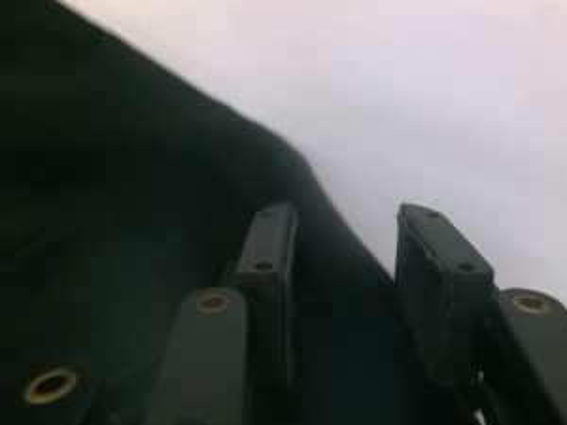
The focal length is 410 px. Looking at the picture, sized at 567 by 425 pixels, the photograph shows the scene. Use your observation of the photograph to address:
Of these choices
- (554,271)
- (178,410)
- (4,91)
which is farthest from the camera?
(4,91)

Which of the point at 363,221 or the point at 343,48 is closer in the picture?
the point at 363,221

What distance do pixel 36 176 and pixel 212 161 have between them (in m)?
0.06

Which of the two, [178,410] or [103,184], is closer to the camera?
[178,410]

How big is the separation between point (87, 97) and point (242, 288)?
133 mm

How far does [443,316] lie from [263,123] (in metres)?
0.10

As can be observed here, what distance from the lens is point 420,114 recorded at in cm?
15.4

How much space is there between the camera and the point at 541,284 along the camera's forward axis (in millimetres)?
125

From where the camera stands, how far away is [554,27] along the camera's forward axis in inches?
6.89

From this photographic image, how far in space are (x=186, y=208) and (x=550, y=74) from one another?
15.7cm

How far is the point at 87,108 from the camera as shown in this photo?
16.8 centimetres

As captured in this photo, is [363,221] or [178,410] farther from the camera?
[363,221]

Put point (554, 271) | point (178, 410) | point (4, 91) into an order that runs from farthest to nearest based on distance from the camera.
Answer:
point (4, 91) → point (554, 271) → point (178, 410)

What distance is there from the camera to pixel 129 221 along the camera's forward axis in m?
0.15

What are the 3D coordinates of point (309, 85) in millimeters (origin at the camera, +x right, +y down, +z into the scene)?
(10, -49, 160)

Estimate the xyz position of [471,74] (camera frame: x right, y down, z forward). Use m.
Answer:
(0.077, -0.057, 0.163)

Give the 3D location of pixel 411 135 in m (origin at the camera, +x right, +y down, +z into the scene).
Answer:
(0.048, -0.029, 0.151)

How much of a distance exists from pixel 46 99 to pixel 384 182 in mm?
136

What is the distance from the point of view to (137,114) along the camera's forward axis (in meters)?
0.17

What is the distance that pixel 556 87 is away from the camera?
16.0cm

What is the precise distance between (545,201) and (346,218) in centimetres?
7.4

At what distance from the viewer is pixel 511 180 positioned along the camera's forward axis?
5.62 inches

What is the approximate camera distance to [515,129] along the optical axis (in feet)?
0.50
